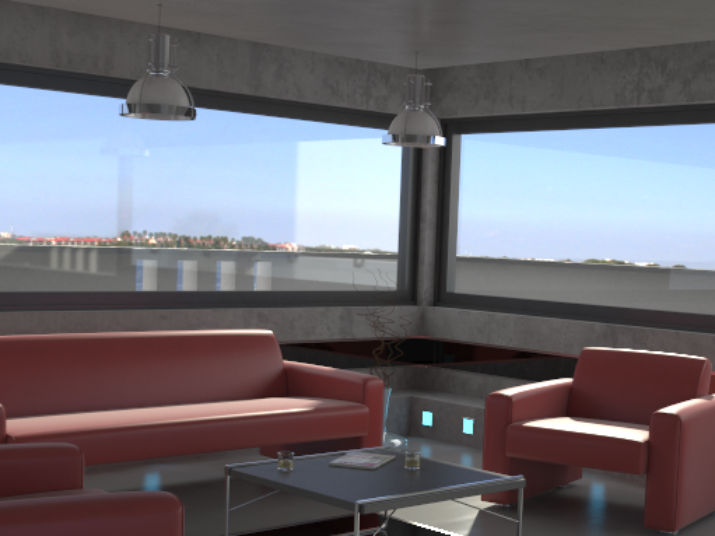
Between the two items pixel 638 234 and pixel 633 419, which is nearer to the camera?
pixel 633 419

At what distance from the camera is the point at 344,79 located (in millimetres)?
9318

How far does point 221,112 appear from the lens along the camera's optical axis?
8807mm

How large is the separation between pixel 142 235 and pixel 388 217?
222cm

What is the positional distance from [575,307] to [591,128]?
1.29 meters

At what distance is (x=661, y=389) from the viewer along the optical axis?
7.15 meters

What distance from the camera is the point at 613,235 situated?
8.75m

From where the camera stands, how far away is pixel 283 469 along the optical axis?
5.72 m

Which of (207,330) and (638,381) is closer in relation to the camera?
(638,381)

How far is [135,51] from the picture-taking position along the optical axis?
26.8ft

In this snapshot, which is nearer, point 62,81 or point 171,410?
point 171,410

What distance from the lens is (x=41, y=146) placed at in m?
7.94

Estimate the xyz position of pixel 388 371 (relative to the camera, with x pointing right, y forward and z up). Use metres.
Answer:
(0.24, 9.74, -0.82)

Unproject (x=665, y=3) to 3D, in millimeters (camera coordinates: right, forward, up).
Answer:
(1425, 5761, 1221)

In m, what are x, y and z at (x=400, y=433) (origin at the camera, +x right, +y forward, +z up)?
(0.33, 9.42, -1.26)

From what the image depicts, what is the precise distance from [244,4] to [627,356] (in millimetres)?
3032

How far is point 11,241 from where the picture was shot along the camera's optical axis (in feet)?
25.7

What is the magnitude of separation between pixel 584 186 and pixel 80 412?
159 inches

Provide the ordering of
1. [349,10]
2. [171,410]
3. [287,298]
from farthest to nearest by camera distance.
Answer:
[287,298] > [171,410] > [349,10]

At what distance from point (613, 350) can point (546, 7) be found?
2356mm

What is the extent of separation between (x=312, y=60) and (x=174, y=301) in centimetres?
204

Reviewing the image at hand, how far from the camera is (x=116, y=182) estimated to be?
8.30m

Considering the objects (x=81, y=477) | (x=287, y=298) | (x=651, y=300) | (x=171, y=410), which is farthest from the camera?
(x=287, y=298)
